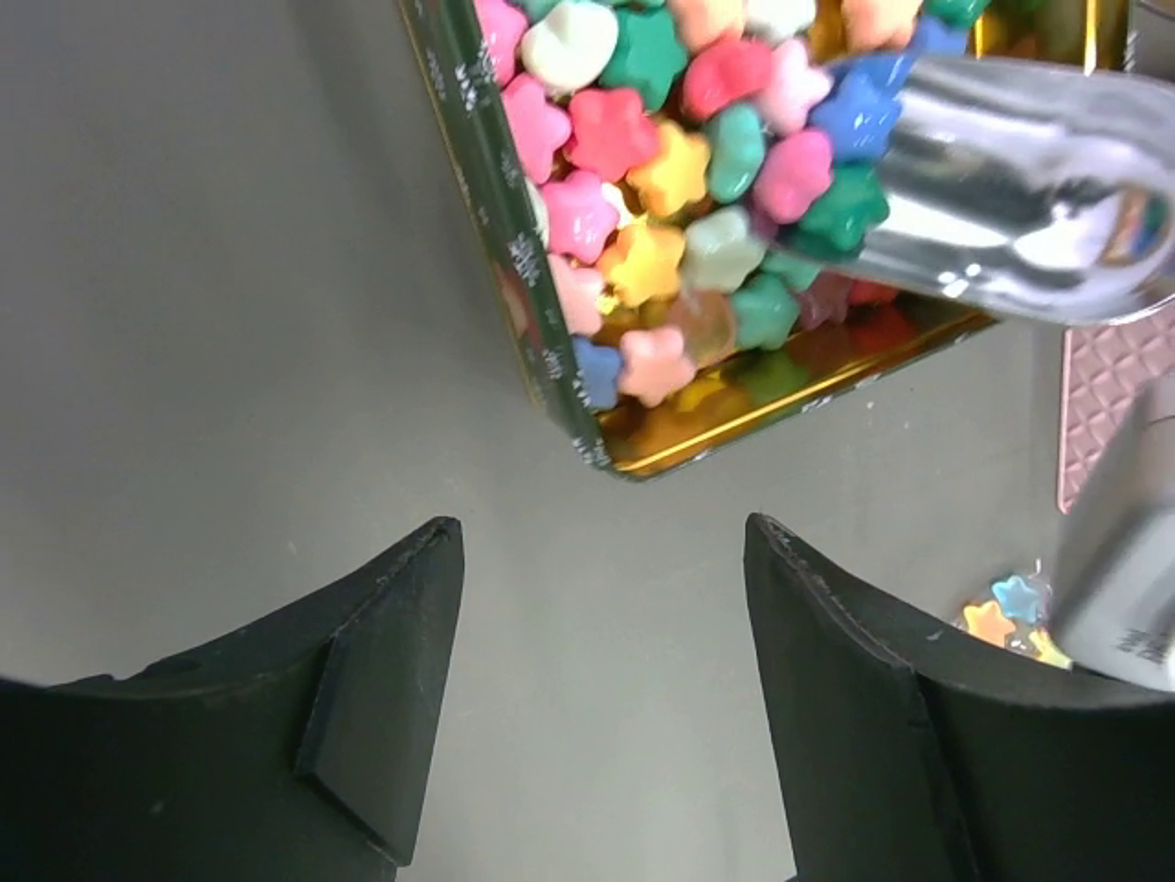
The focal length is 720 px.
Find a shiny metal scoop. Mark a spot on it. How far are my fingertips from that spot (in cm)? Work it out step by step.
Where the fingertips would meet: at (601, 534), depth ≈ 14.9 cm
Shiny metal scoop: at (1025, 173), depth ≈ 17.5 cm
Forward = object depth − fingertip depth = 17.5 − 14.9 = 2.6 cm
Right of the fingertips ≈ 10.5 cm
Down from the fingertips ≈ -8.5 cm
Total distance = √(forward² + right² + down²) = √(2.6² + 10.5² + (-8.5)²) = 13.8 cm
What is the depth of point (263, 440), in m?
0.185
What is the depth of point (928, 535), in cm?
29.2
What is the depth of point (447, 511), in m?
0.210
